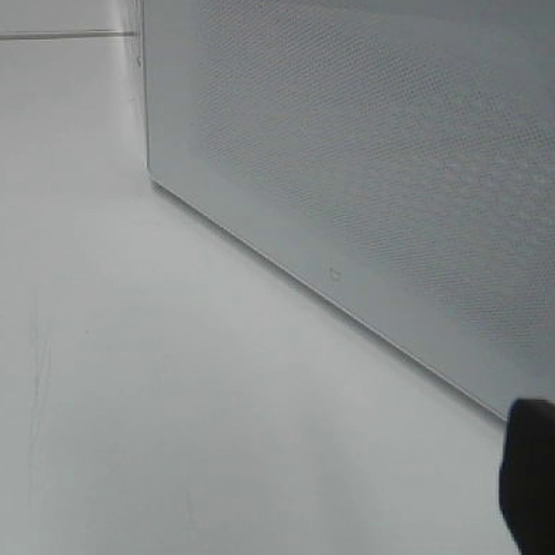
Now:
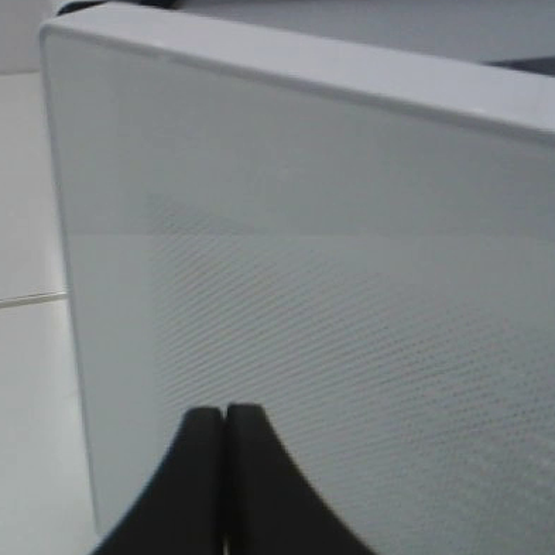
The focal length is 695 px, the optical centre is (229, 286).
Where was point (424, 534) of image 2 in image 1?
[317, 120]
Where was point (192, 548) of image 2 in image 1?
on the gripper
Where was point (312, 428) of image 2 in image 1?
[267, 64]
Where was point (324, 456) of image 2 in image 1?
[272, 81]
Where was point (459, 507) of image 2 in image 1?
[333, 100]
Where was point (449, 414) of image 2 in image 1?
[330, 44]
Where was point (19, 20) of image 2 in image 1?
out of view
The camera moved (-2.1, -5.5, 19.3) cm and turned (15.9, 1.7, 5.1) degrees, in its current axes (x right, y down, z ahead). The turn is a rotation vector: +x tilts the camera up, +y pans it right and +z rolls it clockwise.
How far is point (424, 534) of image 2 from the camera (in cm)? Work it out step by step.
In image 1: (317, 120)
Lens distortion: small
With the camera's turn undone = (317, 120) rotated by (-15.9, -1.7, -5.1) degrees = (288, 310)
Parallax in y = 310 − 534 = -224 px
Pixels from centre = 310 − 286 = 24 px
Depth = (focal length × move down − pixels from centre × move ahead) ÷ parallax = (695 × (-5.5) − 24 × 19.3) ÷ (-224) = (-3822.5 − 463.2) ÷ (-224) = -4285.7 ÷ (-224) = 19.1 cm
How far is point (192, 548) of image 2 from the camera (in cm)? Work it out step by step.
In image 1: it moves with the camera, so can't triangulate
Depth ≈ 7.7 cm
